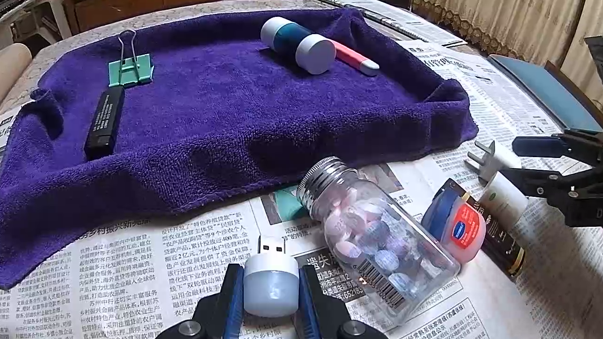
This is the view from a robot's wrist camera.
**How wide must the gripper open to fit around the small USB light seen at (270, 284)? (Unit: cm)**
around 2.1 cm

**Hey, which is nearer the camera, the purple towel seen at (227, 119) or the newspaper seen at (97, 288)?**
the newspaper

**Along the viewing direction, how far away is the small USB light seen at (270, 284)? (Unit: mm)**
around 105 mm

